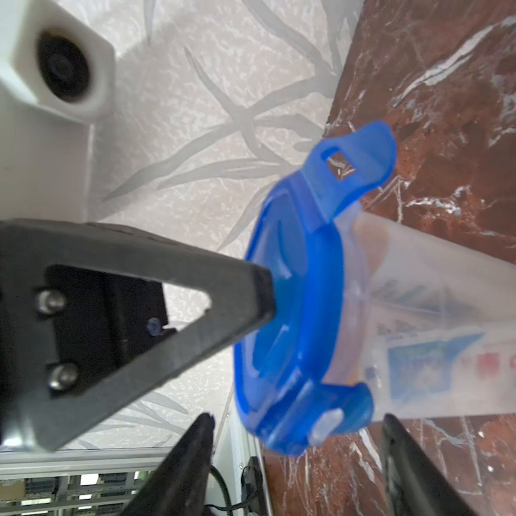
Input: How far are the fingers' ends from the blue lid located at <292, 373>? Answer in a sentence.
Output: The Euclidean distance from the gripper fingertips to the blue lid located at <292, 373> is 0.027 meters.
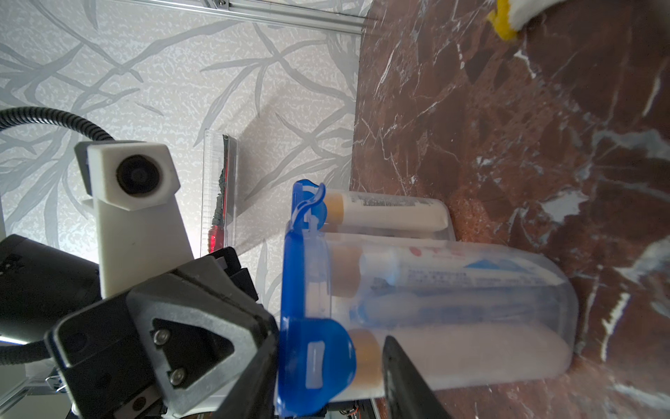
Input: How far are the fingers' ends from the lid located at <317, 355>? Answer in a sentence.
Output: The Euclidean distance from the gripper fingertips to the lid located at <317, 355> is 0.010 meters.
